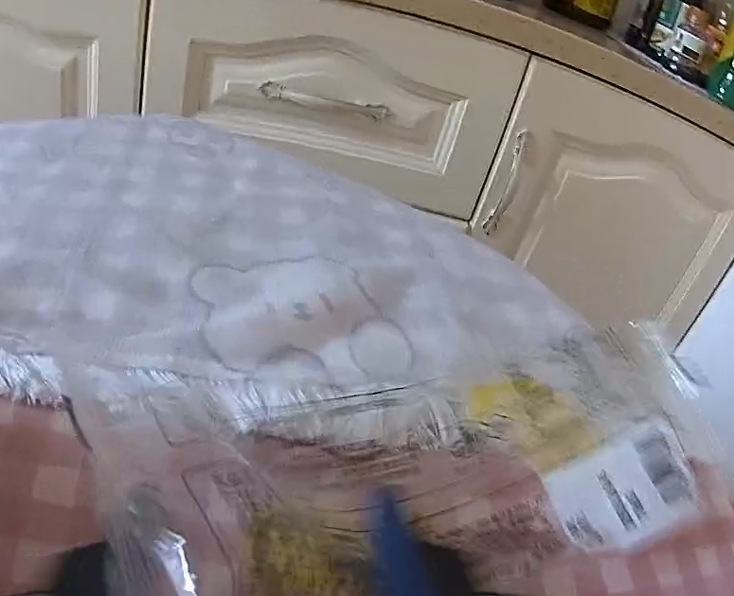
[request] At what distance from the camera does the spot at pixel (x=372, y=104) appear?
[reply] Approx. 611 millimetres
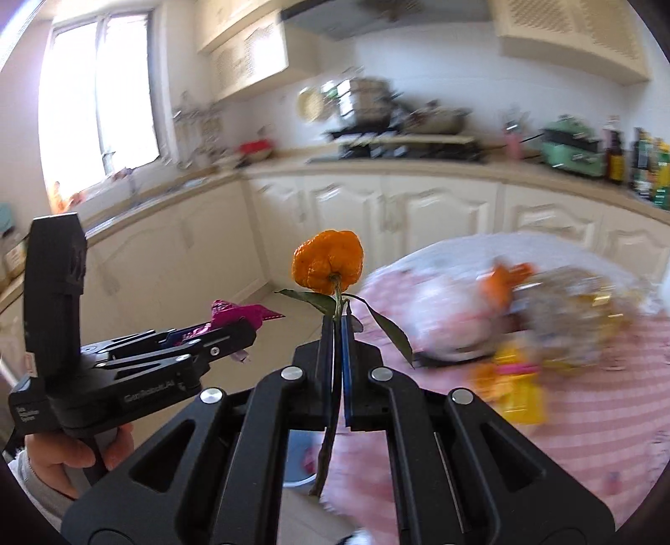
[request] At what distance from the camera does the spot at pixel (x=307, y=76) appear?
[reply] Approx. 1338 millimetres
